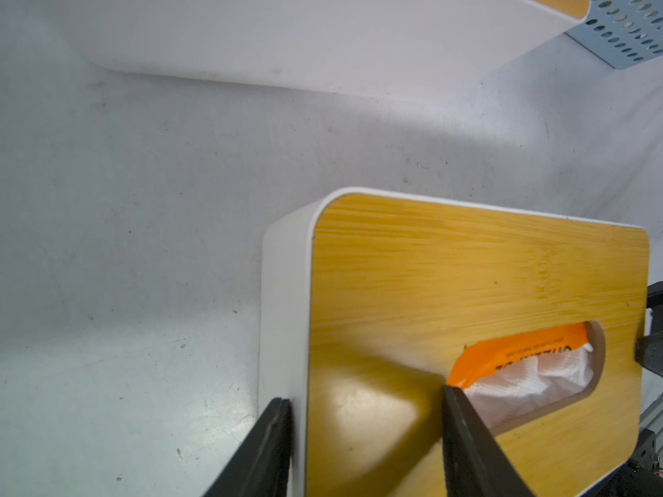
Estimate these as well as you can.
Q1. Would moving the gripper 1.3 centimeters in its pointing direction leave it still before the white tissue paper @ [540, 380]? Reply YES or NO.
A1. YES

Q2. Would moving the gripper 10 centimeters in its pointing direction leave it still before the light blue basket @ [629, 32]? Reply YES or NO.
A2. YES

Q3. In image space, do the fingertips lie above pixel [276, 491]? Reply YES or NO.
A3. YES.

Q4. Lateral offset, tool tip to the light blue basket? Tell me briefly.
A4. Estimate: 26.3 centimeters to the right.

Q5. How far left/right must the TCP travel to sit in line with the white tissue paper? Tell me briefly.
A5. About 8.8 centimeters to the right, I think.

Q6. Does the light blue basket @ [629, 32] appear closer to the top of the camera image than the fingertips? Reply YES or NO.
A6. YES.

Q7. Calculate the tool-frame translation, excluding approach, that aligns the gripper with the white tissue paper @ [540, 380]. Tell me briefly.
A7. Shift 8.8 centimeters to the right and 2.0 centimeters down.

